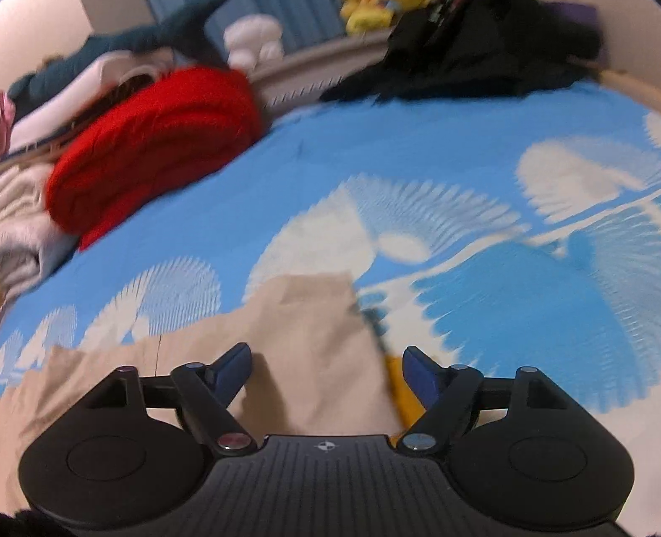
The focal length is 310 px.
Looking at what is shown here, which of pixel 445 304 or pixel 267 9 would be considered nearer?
pixel 445 304

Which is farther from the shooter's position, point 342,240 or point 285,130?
point 285,130

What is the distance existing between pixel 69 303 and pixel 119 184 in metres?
0.29

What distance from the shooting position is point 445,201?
0.31 metres

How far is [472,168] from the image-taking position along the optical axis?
1.104ft

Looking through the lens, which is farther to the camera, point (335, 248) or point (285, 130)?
point (285, 130)

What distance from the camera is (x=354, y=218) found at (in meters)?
0.33

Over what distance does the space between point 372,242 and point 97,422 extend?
27.1 cm

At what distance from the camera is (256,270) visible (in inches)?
12.63

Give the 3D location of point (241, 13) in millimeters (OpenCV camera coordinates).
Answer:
(-467, -1361, 1204)

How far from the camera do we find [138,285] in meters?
0.39

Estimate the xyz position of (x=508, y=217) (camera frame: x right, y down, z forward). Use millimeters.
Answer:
(169, -50, 262)

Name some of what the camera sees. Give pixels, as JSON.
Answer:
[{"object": "beige garment", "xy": [314, 331]}]

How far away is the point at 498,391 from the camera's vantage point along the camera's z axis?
7.9 cm

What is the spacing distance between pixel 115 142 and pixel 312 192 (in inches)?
18.23

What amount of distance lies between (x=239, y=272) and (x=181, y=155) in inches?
16.02

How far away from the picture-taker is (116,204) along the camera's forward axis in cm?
61.4

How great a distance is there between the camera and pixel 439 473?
1.80 inches
